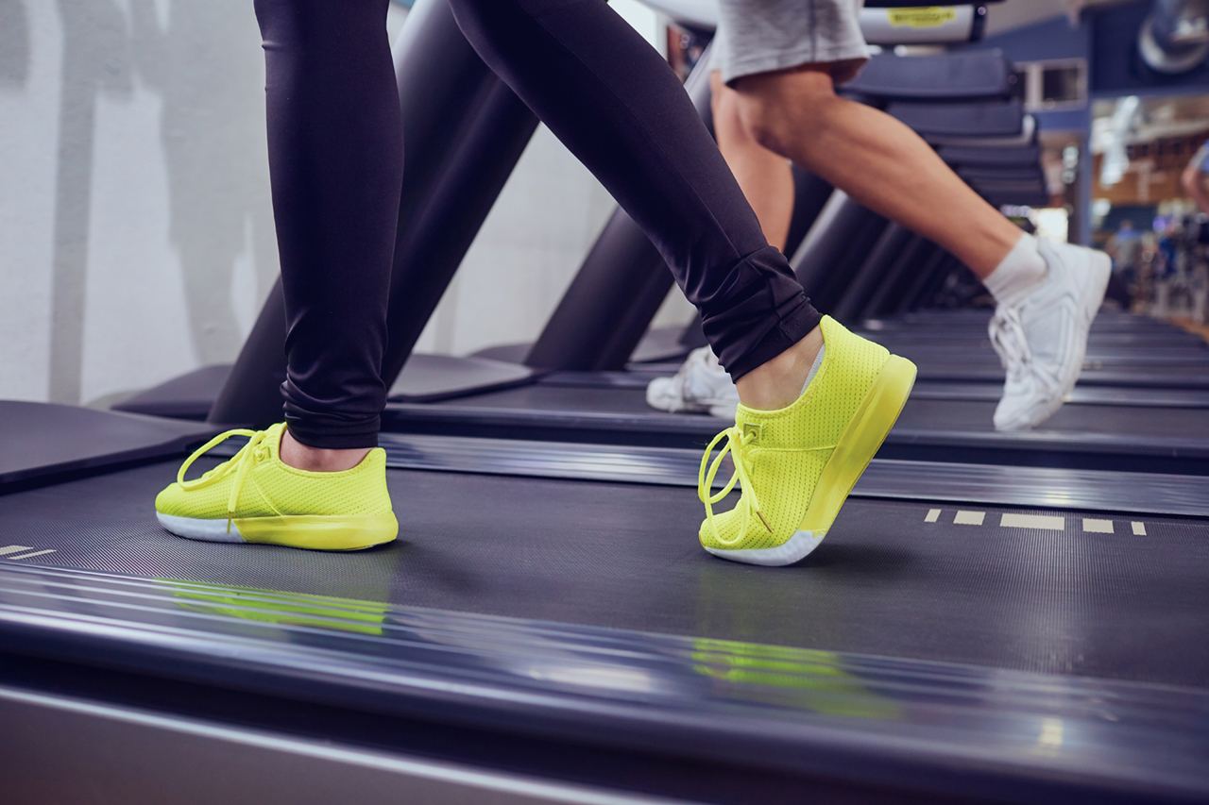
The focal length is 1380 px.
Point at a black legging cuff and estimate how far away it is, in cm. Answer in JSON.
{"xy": [777, 337], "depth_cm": 132.2}
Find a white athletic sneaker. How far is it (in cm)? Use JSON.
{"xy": [1048, 335], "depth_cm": 196.7}
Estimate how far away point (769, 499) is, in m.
1.354
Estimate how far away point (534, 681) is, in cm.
107.3
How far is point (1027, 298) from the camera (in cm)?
197.6
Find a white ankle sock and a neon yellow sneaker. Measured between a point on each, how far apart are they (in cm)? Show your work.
White ankle sock: at (1017, 272), depth ≈ 195.5 cm
Neon yellow sneaker: at (804, 453), depth ≈ 134.5 cm
Offset across the image ≈ 45.6 cm
Depth offset = 195.5 - 134.5 = 61.0 cm
Straight-line distance = √(offset across the image² + depth offset²) = √(45.6² + 61.0²) = 76.2 cm
